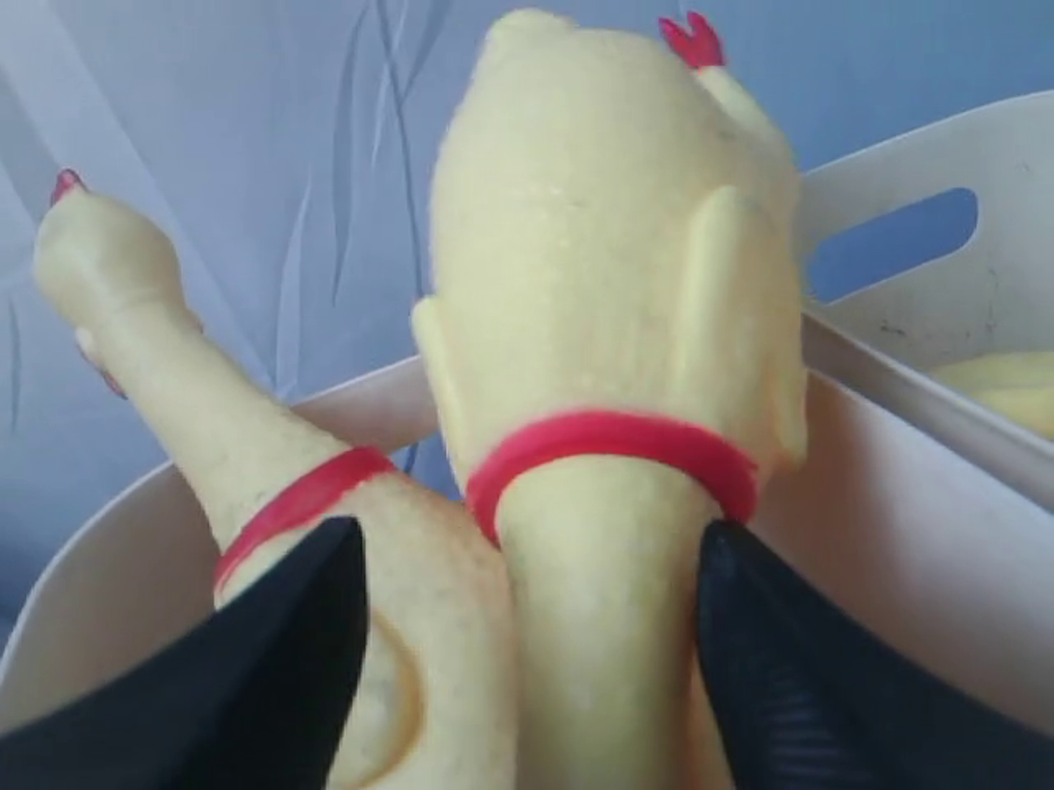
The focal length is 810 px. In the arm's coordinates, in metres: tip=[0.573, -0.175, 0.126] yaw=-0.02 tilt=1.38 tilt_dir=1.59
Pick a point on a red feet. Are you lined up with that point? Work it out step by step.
Red feet: pixel (68, 180)
Where the gripper would land, going straight down: (537, 576)
Offset right in the image ≈ -0.134 m
Offset up in the image ≈ 0.149 m
Image right, in the arm's axes = (cos(yaw), sin(yaw)) = (cos(-0.02), sin(-0.02)) = (1.000, -0.020)
Image up, in the arm's axes = (-sin(yaw), cos(yaw)) = (0.020, 1.000)
Move = offset right × image right + offset up × image up = -0.134 × (1.000, -0.020) + 0.149 × (0.020, 1.000) = (-0.131, 0.152) m
New position = tip + move = (0.573, -0.175) + (-0.131, 0.152) = (0.442, -0.023) m
Length of the move = √((-0.131)² + 0.152²) = 0.201 m
Lined up (within 0.02 m)? 0.201 ≥ 0.02, so no
